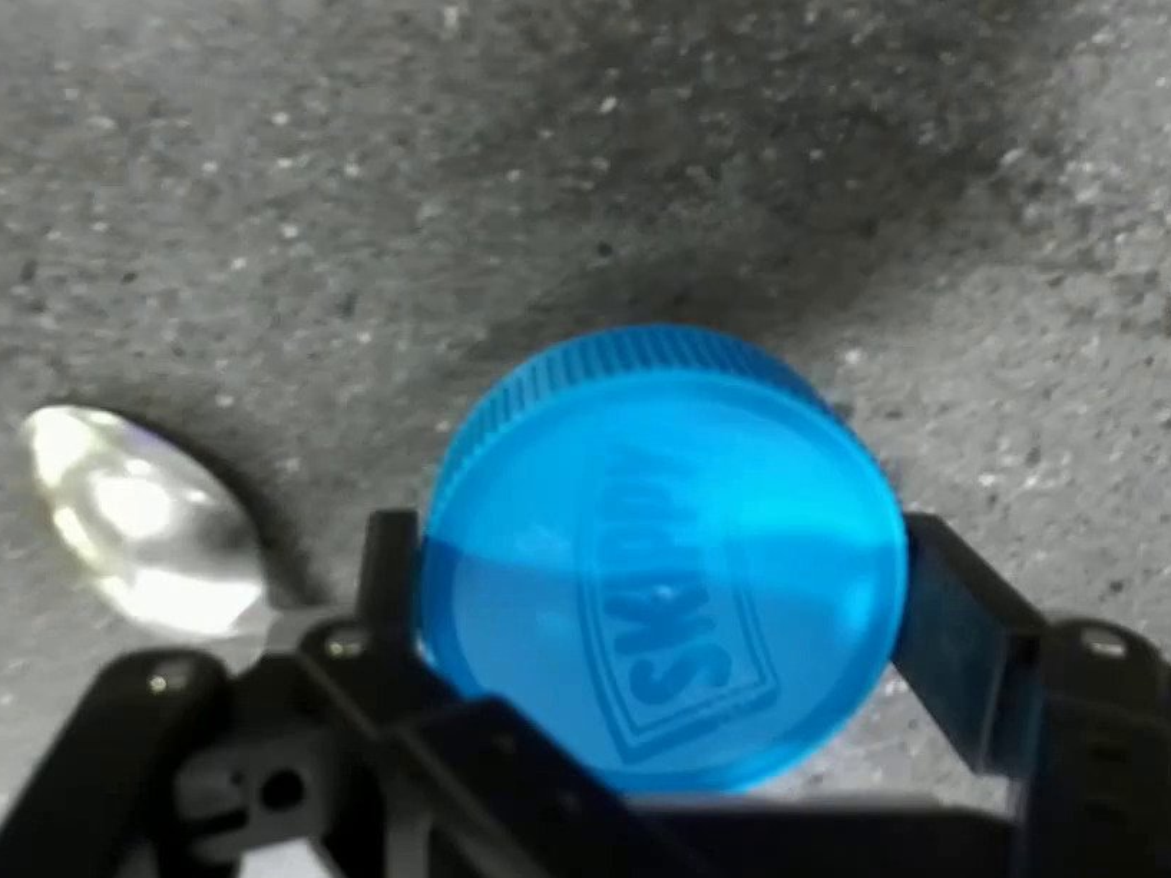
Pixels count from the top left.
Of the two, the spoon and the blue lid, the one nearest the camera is the blue lid.
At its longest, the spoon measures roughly 5.7 centimeters.
